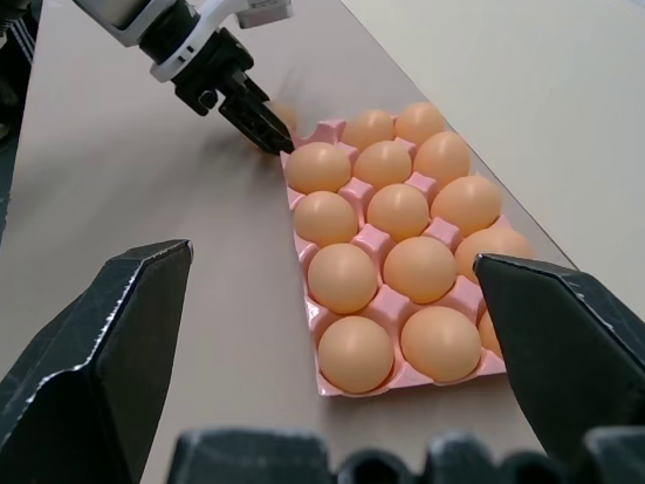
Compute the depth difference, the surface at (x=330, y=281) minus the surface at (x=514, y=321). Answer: about 173mm
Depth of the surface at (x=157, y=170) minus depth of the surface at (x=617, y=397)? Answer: about 311mm
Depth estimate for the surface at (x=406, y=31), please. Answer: about 571mm
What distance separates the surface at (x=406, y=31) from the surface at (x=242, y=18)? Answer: about 300mm
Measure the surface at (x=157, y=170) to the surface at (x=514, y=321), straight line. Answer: about 342mm
